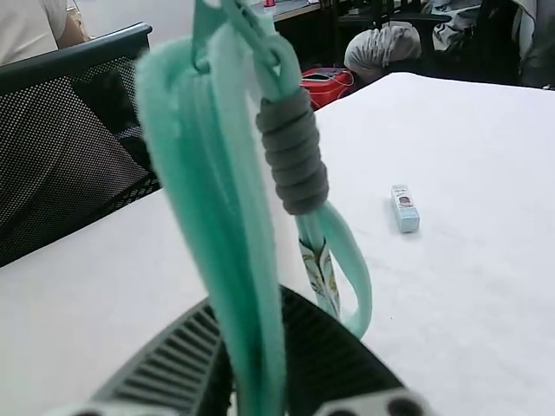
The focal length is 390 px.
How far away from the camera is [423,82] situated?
20.77 inches

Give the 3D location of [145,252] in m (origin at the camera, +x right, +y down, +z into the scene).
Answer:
(-0.129, 0.041, 0.379)

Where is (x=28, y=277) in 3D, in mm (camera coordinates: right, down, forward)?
(-251, 68, 394)

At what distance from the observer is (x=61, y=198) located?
23.12 inches

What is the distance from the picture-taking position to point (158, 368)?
0.10 metres

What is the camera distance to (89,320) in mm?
326

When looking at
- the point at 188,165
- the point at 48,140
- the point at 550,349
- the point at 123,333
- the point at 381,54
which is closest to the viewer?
the point at 188,165

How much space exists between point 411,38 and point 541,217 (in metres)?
1.19

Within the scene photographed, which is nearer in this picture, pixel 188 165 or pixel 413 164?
pixel 188 165

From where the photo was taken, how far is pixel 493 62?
3.926 feet

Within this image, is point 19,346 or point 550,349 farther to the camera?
point 19,346

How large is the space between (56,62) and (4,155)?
13.8 centimetres

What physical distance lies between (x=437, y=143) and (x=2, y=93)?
498mm

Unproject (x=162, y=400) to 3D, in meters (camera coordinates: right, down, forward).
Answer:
(-0.026, 0.042, 0.087)

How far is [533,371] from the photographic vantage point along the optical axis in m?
0.21

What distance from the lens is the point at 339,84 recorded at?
1475mm

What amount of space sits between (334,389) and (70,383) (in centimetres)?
26.0

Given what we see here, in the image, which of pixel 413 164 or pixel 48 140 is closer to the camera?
pixel 413 164

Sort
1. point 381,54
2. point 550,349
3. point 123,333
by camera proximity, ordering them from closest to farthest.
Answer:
point 550,349, point 123,333, point 381,54

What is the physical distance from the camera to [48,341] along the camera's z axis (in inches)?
12.50

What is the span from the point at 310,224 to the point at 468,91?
43.8cm

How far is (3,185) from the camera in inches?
20.79

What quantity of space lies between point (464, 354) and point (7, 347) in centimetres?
34.6
